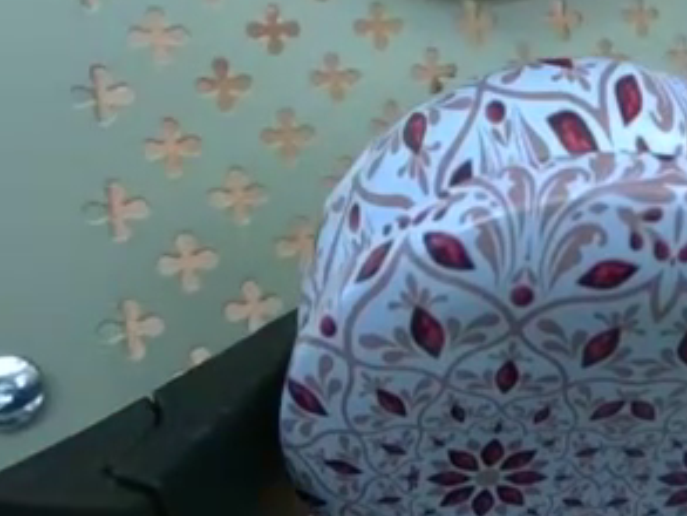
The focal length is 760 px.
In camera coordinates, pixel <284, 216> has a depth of 13.7 cm.
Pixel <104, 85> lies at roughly 13.3 cm from the camera.
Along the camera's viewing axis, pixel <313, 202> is 13.7 cm out.
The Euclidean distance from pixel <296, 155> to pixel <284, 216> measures 1.1 cm.
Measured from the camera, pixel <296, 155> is 13.7 cm away.
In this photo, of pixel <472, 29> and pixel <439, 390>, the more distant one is pixel <472, 29>.
